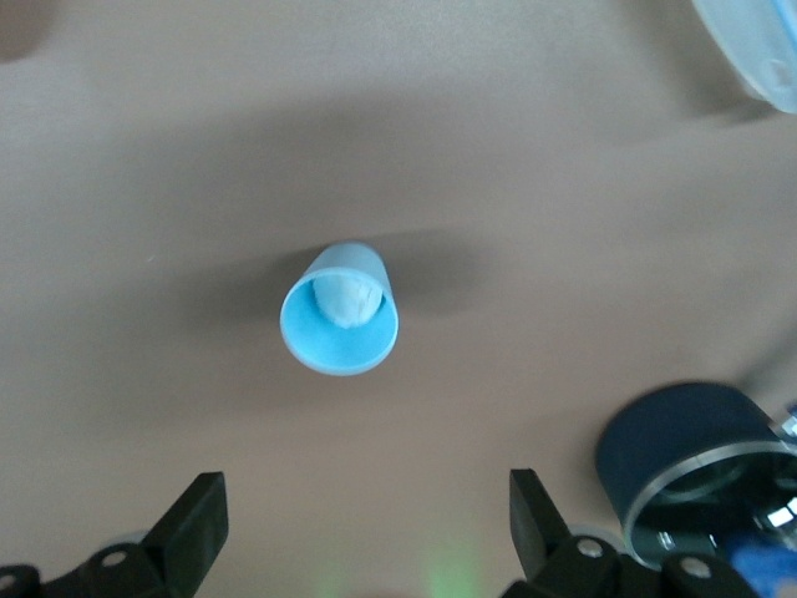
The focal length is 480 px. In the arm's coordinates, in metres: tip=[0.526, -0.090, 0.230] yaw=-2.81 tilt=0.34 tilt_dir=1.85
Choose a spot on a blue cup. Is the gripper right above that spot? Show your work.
Blue cup: at (339, 318)
Spot straight below the gripper: (390, 244)
Offset right in the image ≈ -0.041 m
Offset up in the image ≈ -0.054 m
Image right, in the arm's axes = (cos(yaw), sin(yaw)) = (cos(-2.81), sin(-2.81)) = (-0.946, -0.326)
Image up, in the arm's axes = (-sin(yaw), cos(yaw)) = (0.326, -0.946)
Move = offset right · image right + offset up · image up = -0.041 · (-0.946, -0.326) + (-0.054) · (0.326, -0.946) = (0.021, 0.064) m
Target = tip + move = (0.526, -0.090) + (0.021, 0.064) = (0.547, -0.026) m
Distance to move = √(0.021² + 0.064²) = 0.067 m
Lined up (within 0.02 m)? 0.067 ≥ 0.02, so no
